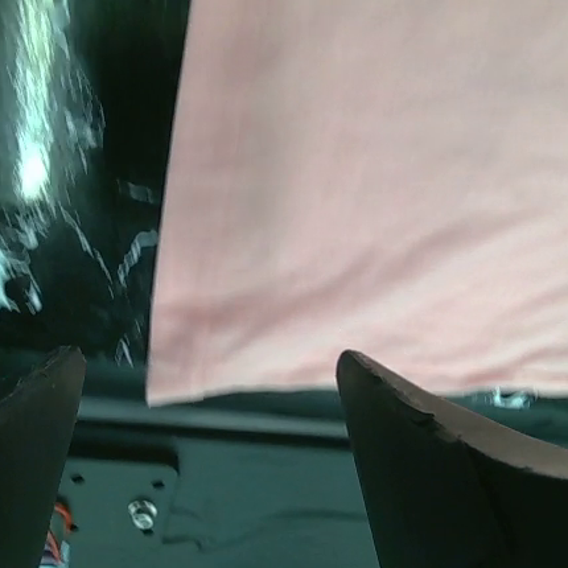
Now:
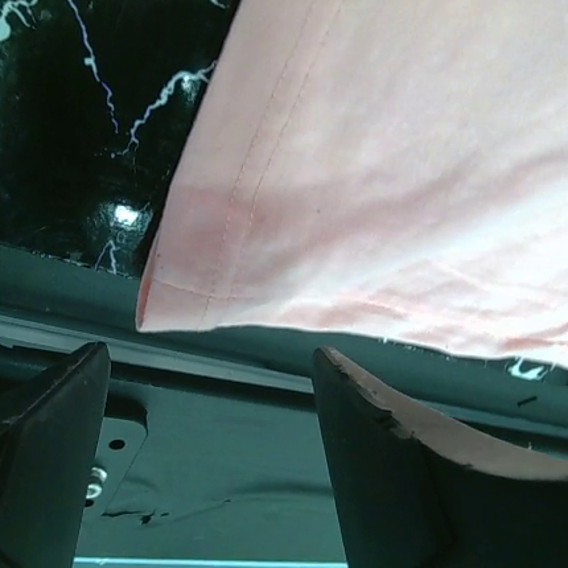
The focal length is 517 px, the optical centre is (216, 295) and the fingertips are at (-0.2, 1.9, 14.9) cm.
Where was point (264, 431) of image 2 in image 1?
[281, 468]
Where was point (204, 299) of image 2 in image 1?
[188, 378]
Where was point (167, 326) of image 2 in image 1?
[168, 399]
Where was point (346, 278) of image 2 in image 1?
[299, 348]
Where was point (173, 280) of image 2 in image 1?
[165, 368]
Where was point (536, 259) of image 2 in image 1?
[468, 310]
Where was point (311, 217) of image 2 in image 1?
[253, 312]
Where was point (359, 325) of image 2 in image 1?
[324, 381]
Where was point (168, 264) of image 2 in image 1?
[159, 358]
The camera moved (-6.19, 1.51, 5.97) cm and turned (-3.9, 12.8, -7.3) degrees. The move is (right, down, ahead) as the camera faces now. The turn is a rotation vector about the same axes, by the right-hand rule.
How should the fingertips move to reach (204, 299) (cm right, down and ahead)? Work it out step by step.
Same point in image 1: (188, 378)
Lens distortion: small
Without the rotation = (188, 378) rotated by (3.9, -12.8, 7.3) degrees = (61, 333)
Shift in x = 61 - 204 = -143 px
Pixels from centre = 61 - 216 = -155 px
Depth = (focal length · move right - pixels from centre · move ahead) / shift = (517 · (-6.19) - (-155) · 5.97) / (-143) = (-3200.23 - (-925.35)) / (-143) = -2274.88 / (-143) = 15.9 cm
Right of the camera = (x - centre x) · depth / focal length = (204 - 216) · 15.9 / 517 = -0.4 cm
Down from the camera = (y - centre y) · depth / focal length = (299 - 295) · 15.9 / 517 = 0.1 cm
Offset = (right, down, depth) - fingertips = (-0.4, 0.1, 15.9) - (-0.2, 1.9, 14.9) = (-0.2, -1.8, 1.0) cm
Between the fingers? no
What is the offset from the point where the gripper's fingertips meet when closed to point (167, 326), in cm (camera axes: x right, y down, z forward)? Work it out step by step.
Same point in image 1: (168, 399)
Lens distortion: small
Without the rotation = (168, 399) rotated by (3.9, -12.8, 7.3) degrees = (37, 352)
Shift in x = 37 - 167 = -130 px
Pixels from centre = 37 - 216 = -179 px
Depth = (focal length · move right - pixels from centre · move ahead) / shift = (517 · (-6.19) - (-179) · 5.97) / (-130) = (-3200.23 - (-1068.63)) / (-130) = -2131.6 / (-130) = 16.4 cm
Right of the camera = (x - centre x) · depth / focal length = (167 - 216) · 16.4 / 517 = -1.6 cm
Down from the camera = (y - centre y) · depth / focal length = (326 - 295) · 16.4 / 517 = 1.0 cm
Offset = (right, down, depth) - fingertips = (-1.6, 1.0, 16.4) - (-0.2, 1.9, 14.9) = (-1.4, -0.9, 1.5) cm
Between the fingers? no
